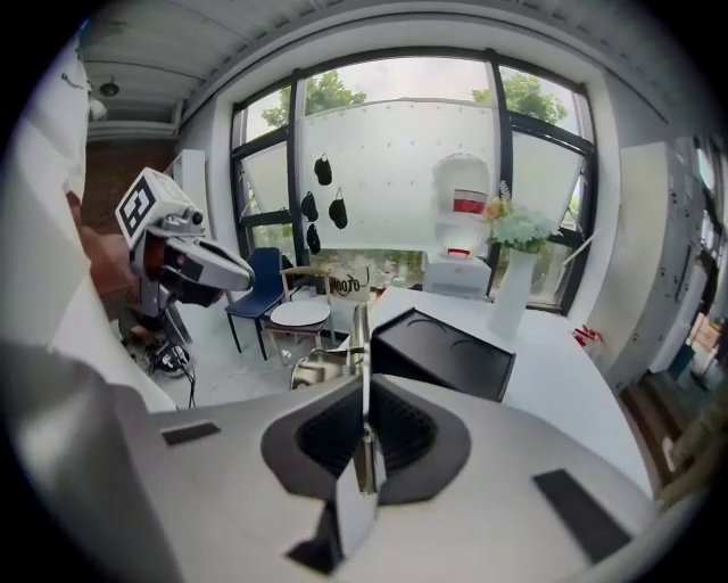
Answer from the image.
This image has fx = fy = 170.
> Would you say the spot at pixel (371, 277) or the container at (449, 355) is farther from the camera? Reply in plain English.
the spot at pixel (371, 277)
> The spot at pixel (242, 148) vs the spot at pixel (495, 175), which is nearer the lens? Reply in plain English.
Looks like the spot at pixel (495, 175).
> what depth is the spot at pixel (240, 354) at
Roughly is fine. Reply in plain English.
Close to 1.2 metres.
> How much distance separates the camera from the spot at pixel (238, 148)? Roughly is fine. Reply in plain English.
The camera is 1.3 metres from the spot at pixel (238, 148).
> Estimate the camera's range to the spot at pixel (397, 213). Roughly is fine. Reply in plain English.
1.3 metres.
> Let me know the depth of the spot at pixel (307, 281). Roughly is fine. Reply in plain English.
Close to 1.5 metres.
